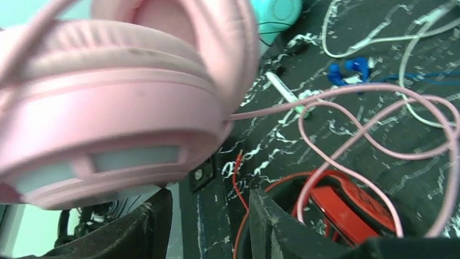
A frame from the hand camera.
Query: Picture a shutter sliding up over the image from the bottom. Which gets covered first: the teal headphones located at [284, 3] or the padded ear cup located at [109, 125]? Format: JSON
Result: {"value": "the padded ear cup"}
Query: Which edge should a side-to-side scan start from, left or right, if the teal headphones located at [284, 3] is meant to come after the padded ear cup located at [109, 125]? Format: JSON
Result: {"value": "left"}
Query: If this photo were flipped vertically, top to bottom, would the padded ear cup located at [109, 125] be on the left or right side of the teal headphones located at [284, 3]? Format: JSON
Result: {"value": "left"}
